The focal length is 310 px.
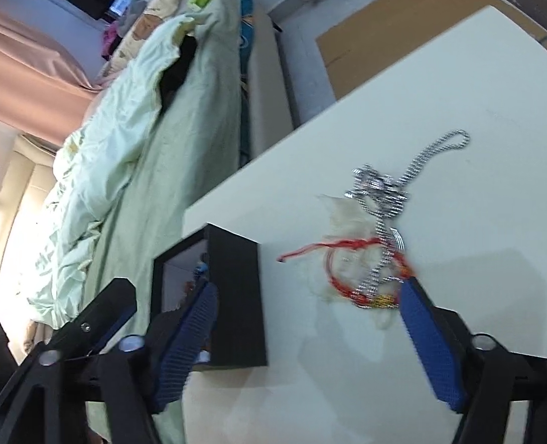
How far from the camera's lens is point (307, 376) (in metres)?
0.211

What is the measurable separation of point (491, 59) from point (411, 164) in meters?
0.113

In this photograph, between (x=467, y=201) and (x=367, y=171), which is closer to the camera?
(x=467, y=201)

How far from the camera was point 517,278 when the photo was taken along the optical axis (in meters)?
0.130

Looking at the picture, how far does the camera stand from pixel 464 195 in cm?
16.9

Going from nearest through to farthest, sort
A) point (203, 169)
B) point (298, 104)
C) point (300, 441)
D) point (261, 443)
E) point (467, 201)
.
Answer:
point (467, 201) → point (300, 441) → point (261, 443) → point (203, 169) → point (298, 104)

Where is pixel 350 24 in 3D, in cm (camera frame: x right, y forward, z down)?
(30.3, 106.0, -82.0)

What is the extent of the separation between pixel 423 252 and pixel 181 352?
0.515 feet

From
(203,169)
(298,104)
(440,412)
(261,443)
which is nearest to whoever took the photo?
(440,412)

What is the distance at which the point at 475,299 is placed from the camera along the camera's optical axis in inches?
5.75

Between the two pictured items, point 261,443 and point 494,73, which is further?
point 261,443

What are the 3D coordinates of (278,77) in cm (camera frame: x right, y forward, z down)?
(0.9, 102.0, -51.6)

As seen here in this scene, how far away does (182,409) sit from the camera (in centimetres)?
30.6

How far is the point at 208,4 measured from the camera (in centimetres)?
101.9

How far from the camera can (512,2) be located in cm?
53.2

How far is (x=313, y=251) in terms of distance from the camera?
247 mm

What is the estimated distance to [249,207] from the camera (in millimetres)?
327

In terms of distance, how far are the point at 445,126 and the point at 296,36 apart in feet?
4.654

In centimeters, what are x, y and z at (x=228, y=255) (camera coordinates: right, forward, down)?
(-3.9, 26.1, 2.9)

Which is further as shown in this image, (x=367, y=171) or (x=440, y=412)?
(x=367, y=171)

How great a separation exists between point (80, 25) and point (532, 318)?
3060 mm

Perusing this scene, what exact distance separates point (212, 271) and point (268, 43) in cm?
118.5

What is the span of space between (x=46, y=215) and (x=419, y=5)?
188.9 cm
